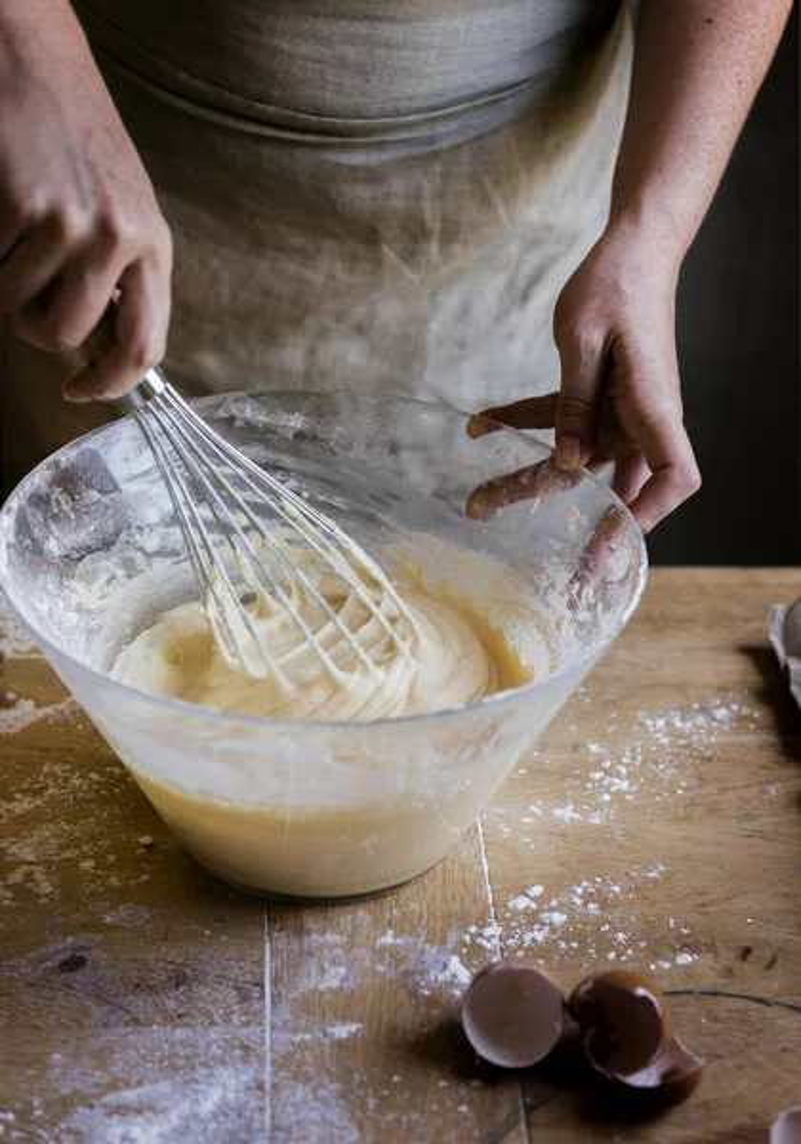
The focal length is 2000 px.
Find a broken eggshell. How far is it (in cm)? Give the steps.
Location: (632, 1034)
Edge pixels: (584, 980), (689, 1093)
Span in pixels = √((689 - 584)² + (1093 - 980)²) = 154 px
Physical span ≈ 5.9 cm
Distance from the camera = focal length · physical span / span in pixels = 2000 · 5.9 / 154 = 76.6 cm
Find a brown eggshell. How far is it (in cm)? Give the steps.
Location: (513, 1013)
Edge pixels: (510, 1066), (515, 958)
Span in pixels = √((515 - 510)² + (1066 - 958)²) = 108 px
Physical span ≈ 4.2 cm
Distance from the camera = focal length · physical span / span in pixels = 2000 · 4.2 / 108 = 77.8 cm
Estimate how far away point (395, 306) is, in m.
1.114
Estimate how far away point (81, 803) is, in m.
0.891
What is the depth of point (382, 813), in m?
0.800
